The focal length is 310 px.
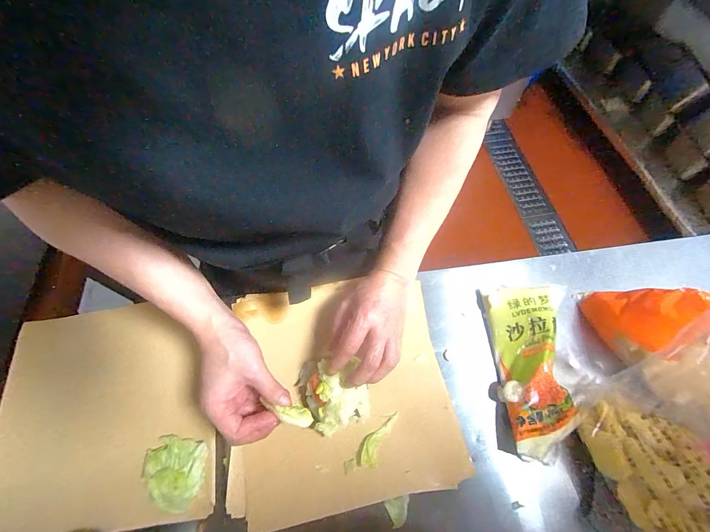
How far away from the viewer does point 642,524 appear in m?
0.360

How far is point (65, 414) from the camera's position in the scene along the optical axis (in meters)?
0.513

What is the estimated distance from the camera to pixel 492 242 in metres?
1.677

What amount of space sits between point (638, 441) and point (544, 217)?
1501 millimetres

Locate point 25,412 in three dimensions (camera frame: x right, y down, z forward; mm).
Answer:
(-496, 221, 476)

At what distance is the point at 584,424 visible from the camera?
43.2 centimetres

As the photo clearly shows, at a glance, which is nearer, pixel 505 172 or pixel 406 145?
pixel 406 145

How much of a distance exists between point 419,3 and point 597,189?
2116 millimetres

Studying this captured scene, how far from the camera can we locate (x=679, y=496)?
13.13 inches

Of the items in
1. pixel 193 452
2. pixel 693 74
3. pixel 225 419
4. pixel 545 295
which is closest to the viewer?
pixel 225 419

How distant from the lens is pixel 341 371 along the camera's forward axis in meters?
0.409

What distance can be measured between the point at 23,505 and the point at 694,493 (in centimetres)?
81.1

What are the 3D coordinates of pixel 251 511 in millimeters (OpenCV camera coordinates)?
(-132, 315, 403)

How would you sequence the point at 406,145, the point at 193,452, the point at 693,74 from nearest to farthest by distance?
the point at 406,145
the point at 193,452
the point at 693,74

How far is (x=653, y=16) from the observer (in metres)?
1.467

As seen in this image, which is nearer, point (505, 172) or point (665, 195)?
point (665, 195)

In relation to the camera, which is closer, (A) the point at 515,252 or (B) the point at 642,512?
(B) the point at 642,512

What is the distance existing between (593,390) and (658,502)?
140 mm

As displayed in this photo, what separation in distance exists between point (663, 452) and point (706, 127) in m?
1.672

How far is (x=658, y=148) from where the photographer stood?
1.494m

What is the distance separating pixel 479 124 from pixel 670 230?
65.30 inches

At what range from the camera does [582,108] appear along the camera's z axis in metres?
1.864

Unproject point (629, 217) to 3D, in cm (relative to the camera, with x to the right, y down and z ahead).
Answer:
(144.1, -25.5, 163.5)
